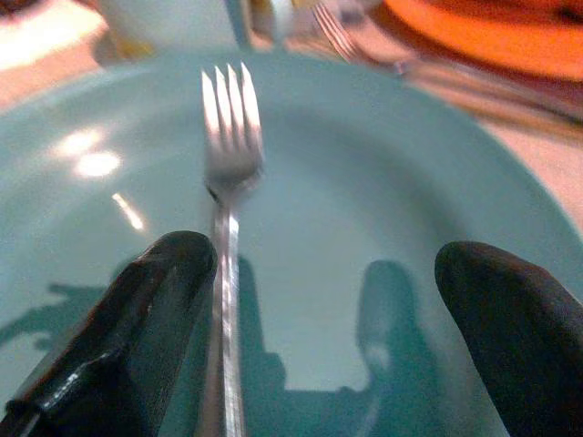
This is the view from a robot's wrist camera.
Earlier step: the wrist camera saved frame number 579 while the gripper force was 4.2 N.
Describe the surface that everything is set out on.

A light pinkish tabletop

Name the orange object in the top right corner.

A plate

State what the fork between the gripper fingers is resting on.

The fork is resting on a teal plate.

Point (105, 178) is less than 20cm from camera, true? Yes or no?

yes

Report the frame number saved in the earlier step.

Frame 579

